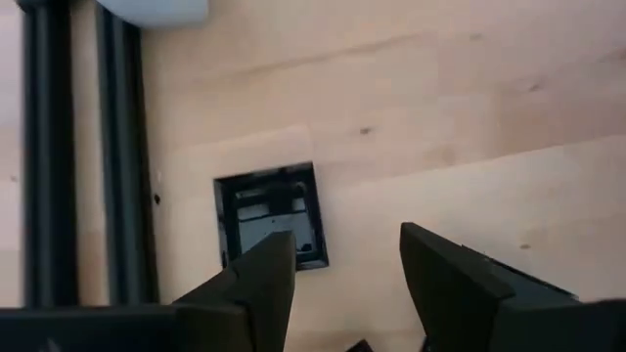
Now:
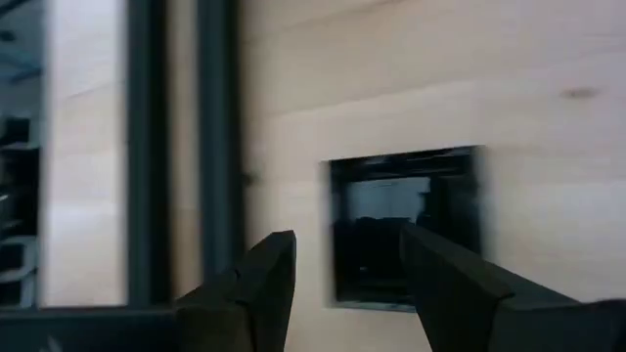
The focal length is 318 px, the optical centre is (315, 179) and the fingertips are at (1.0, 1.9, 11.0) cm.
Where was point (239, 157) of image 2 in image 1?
[146, 179]
